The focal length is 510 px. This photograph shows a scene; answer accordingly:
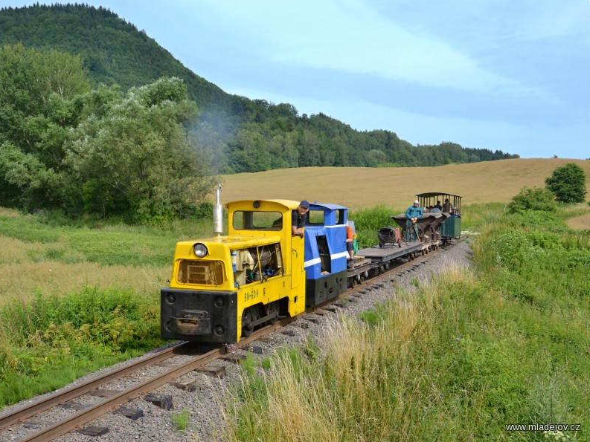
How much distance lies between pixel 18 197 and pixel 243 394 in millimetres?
43782

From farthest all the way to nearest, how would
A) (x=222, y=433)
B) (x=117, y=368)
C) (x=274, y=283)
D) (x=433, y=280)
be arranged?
(x=433, y=280)
(x=274, y=283)
(x=117, y=368)
(x=222, y=433)

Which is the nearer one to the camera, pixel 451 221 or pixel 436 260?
pixel 436 260

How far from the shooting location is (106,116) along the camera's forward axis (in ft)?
127

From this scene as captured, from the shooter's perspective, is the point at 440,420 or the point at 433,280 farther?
the point at 433,280

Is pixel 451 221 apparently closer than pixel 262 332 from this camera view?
No

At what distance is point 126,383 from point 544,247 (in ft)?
59.2

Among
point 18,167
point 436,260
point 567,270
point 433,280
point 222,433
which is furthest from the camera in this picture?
point 18,167

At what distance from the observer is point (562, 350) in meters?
9.22

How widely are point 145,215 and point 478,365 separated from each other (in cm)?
2981

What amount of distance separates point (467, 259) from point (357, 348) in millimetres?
15784

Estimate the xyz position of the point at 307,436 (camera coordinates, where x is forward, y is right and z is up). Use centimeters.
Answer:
(475, 12, -199)

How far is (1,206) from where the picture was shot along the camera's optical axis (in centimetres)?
4448

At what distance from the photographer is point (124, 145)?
32.0 metres

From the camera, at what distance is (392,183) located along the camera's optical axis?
7163 centimetres

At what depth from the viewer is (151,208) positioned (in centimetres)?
3396

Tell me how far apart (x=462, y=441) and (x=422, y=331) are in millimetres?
2846

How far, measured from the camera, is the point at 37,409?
255 inches

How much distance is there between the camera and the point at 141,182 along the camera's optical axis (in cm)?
3390

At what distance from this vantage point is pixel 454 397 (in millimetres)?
6304

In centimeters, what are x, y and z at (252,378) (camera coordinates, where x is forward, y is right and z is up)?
(697, -57, -214)

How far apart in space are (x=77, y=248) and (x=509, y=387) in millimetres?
20587

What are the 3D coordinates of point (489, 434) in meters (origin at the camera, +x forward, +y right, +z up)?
(5.82, 2.20, -2.42)
